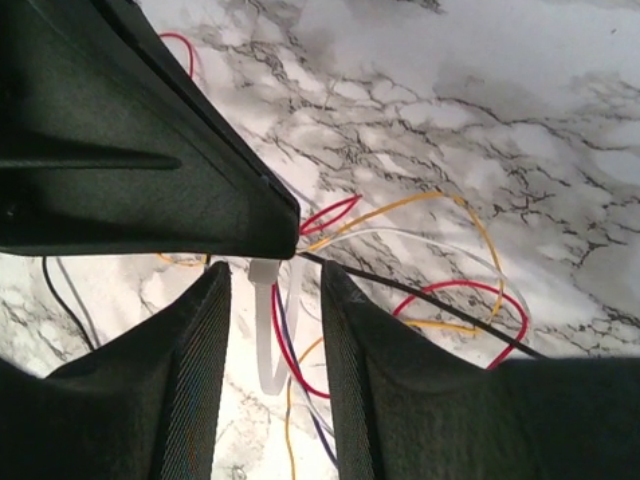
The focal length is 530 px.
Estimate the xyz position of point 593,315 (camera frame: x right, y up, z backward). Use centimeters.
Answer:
(11.5, -3.2, -23.1)

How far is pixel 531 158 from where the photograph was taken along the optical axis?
0.805ft

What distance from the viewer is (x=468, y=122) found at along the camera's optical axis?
25.7cm

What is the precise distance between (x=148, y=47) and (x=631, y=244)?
0.679ft

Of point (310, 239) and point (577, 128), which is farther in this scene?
point (310, 239)

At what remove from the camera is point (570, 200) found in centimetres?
23.8

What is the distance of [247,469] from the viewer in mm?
276

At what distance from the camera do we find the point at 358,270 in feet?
0.877

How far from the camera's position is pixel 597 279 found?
23.1 centimetres

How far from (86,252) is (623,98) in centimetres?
22.9

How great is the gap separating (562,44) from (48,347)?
13.43 inches

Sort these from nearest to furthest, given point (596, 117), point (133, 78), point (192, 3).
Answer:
point (133, 78), point (596, 117), point (192, 3)

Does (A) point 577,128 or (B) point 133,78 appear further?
(A) point 577,128

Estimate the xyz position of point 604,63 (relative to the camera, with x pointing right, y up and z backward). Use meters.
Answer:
(0.127, 0.079, -0.239)

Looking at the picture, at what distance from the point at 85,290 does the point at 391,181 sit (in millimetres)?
204

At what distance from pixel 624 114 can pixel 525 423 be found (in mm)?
244

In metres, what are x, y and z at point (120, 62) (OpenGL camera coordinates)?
(-0.045, 0.040, -0.113)

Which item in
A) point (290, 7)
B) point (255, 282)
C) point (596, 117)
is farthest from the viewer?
point (290, 7)

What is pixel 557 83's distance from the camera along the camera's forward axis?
24.5 centimetres

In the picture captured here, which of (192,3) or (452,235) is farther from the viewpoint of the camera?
(192,3)

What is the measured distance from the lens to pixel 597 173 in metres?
0.235

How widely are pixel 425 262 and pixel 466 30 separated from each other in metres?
0.118

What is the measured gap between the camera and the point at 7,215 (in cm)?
13.0
